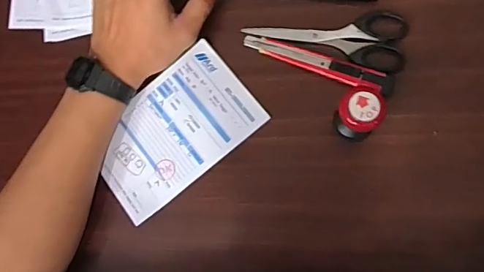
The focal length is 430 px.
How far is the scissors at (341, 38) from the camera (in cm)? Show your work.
Edge pixels: (241, 28), (397, 72)
Actual size parallel to the image plane ≈ 15.6 cm
Apparent size = √((397 − 241)² + (72 − 28)²) = 162 px
Depth = focal length × actual size / apparent size = 430 × 15.6 / 162 = 41.4 cm
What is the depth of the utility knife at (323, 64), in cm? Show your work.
Edge pixels: (244, 38), (393, 87)
Actual size parallel to the image plane ≈ 14.9 cm
Apparent size = √((393 − 244)² + (87 − 38)²) = 157 px
Depth = focal length × actual size / apparent size = 430 × 14.9 / 157 = 40.8 cm
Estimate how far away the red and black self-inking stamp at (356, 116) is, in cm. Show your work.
Edge pixels: (359, 86), (359, 139)
Actual size parallel to the image plane ≈ 4.5 cm
Apparent size = 139 − 86 = 53 px
Depth = focal length × actual size / apparent size = 430 × 4.5 / 53 = 36.5 cm
